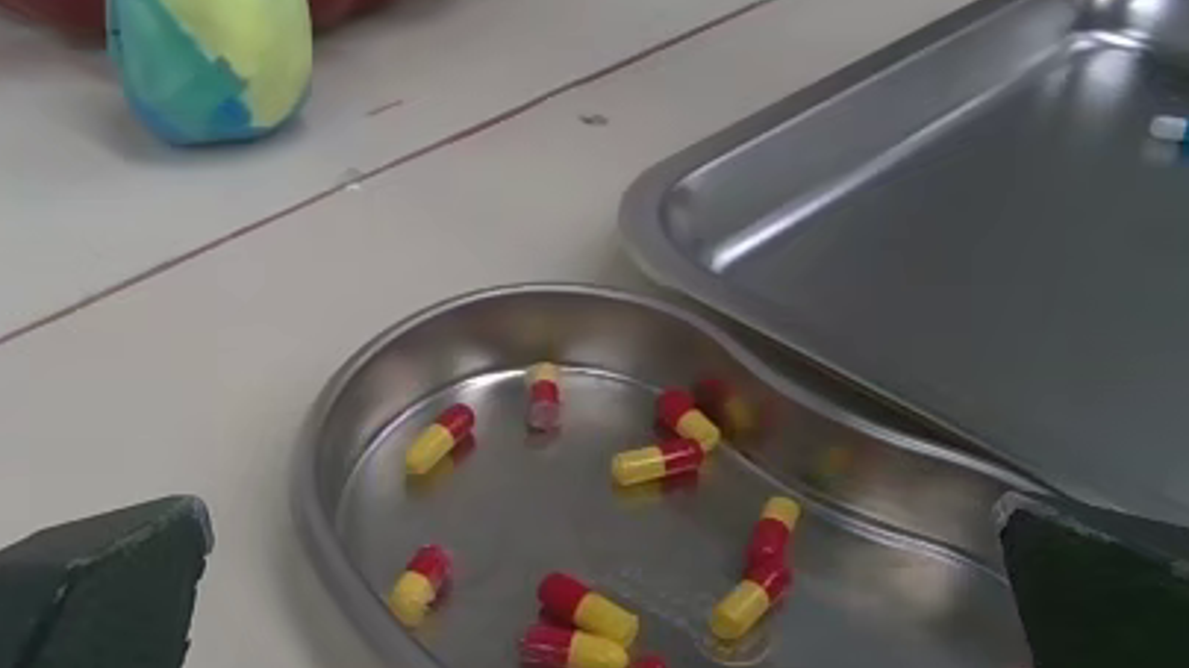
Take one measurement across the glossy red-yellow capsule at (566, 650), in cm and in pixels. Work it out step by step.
Real size ≈ 2.0 cm
Edge pixels: (522, 644), (627, 660)
Apparent size = √((627 - 522)² + (660 - 644)²) = 106 px
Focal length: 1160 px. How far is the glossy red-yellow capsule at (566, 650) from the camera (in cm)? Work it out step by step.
Depth = focal length · real size / apparent size = 1160 · 2.0 / 106 = 21.9 cm
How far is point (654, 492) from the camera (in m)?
0.256
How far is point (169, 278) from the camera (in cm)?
31.9
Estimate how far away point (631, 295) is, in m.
0.274
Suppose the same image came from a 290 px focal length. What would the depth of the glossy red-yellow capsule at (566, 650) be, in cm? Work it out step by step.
Depth = focal length · real size / apparent size = 290 · 2.0 / 106 = 5.5 cm
